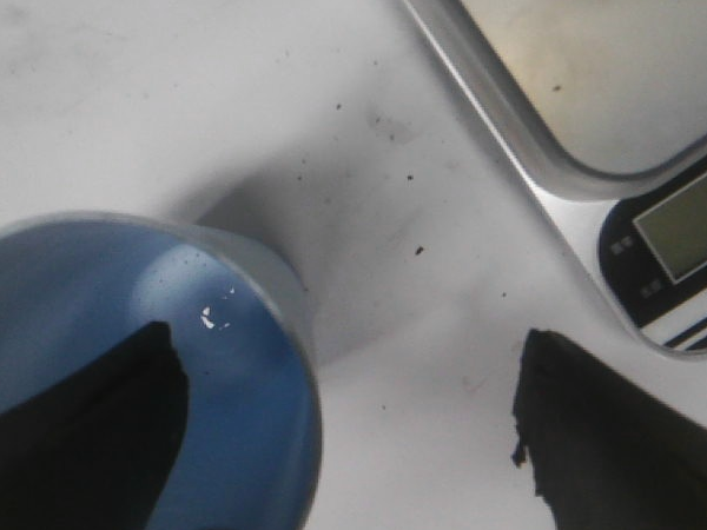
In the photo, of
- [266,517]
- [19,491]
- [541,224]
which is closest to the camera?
[19,491]

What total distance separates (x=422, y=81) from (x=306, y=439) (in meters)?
0.106

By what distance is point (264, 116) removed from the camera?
17.4 centimetres

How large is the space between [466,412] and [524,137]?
8.8 cm

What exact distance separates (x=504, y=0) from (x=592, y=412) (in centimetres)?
9.6

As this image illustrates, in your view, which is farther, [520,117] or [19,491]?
[520,117]

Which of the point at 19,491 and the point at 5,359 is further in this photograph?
the point at 5,359

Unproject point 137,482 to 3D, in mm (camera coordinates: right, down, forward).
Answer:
(-35, 36, 98)

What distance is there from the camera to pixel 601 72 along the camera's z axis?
135 millimetres

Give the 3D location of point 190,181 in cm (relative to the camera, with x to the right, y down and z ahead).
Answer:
(-5.0, -2.6, 17.7)

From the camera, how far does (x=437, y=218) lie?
174mm

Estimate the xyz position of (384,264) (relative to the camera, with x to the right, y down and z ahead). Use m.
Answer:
(0.010, 0.000, 0.177)

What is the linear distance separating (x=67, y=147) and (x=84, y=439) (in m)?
0.124

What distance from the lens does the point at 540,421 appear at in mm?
106

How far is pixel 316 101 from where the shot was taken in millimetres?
173

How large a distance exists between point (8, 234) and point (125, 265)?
1.68 inches

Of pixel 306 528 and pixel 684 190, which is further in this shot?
pixel 306 528

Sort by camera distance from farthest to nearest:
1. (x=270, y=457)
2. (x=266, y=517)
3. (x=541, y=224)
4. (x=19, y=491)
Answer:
(x=541, y=224), (x=270, y=457), (x=266, y=517), (x=19, y=491)

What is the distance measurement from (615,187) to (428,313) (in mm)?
66

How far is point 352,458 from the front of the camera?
0.185 meters

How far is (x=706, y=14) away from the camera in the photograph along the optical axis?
0.437 feet

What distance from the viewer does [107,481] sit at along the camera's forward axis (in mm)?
88

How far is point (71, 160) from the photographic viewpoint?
177 millimetres
